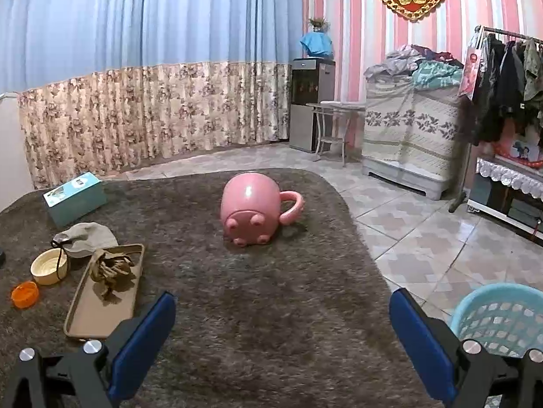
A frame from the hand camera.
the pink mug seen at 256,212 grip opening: 8 centimeters
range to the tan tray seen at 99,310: 21 centimeters
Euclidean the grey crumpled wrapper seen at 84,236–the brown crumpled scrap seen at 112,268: 11 centimeters
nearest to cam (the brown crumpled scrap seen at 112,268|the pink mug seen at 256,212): the brown crumpled scrap
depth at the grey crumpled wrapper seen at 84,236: 29 centimeters
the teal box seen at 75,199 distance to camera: 35 centimeters
